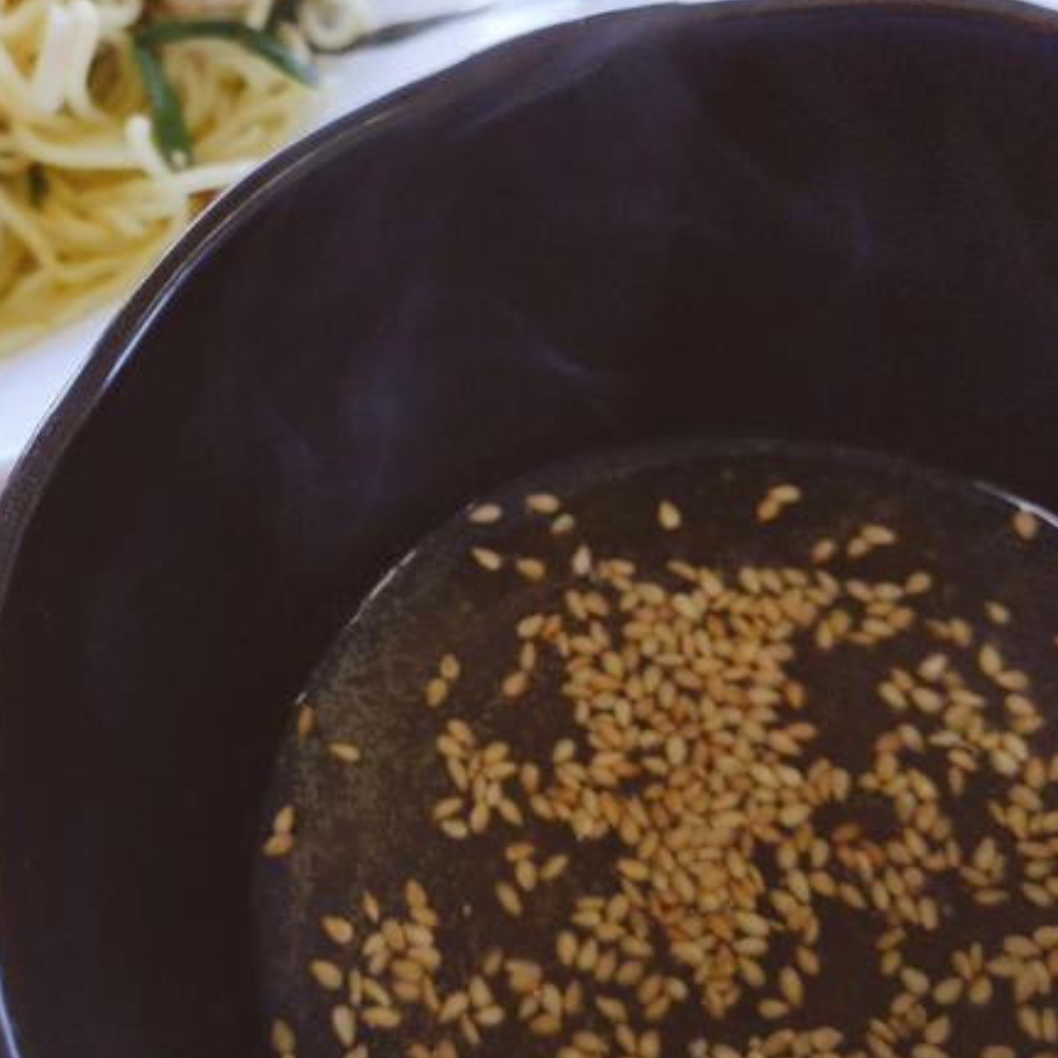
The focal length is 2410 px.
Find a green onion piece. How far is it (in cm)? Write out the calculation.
Pixel: (231, 35)
Opposite edges: (143, 23), (319, 82)
Size in pixels = sqrt((319 - 143)^2 + (82 - 23)^2) = 186 px
Real size: about 2.7 cm
Distance from the camera = focal length * real size / size in pixels = 2410 * 2.7 / 186 = 35.0 cm
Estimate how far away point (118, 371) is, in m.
0.244
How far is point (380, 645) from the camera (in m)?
0.283
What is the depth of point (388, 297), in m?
0.271
